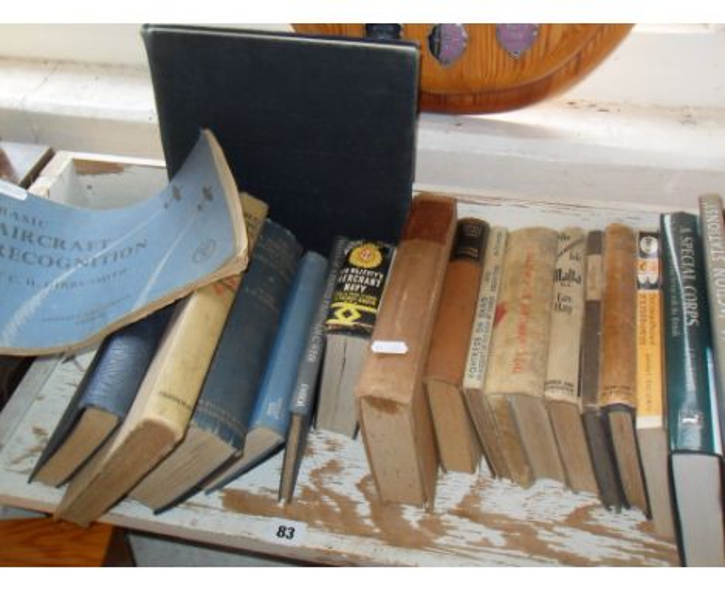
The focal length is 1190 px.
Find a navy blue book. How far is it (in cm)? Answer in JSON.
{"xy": [230, 375], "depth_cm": 79.7}
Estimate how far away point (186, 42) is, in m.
0.810
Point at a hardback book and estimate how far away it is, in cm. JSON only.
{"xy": [158, 395], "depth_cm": 75.4}
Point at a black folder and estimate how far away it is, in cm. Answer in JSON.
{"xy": [296, 121], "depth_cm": 83.7}
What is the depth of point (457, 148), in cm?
95.1
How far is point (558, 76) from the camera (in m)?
0.874
